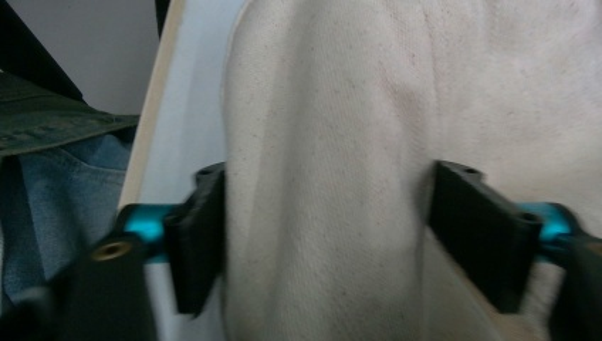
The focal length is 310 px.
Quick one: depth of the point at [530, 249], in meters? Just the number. 0.066
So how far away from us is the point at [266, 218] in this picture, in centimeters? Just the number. 8.5
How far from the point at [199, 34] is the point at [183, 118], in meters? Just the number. 0.045
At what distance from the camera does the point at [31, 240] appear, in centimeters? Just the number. 17.9
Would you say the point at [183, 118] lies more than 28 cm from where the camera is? no
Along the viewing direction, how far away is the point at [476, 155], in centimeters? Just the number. 13.1
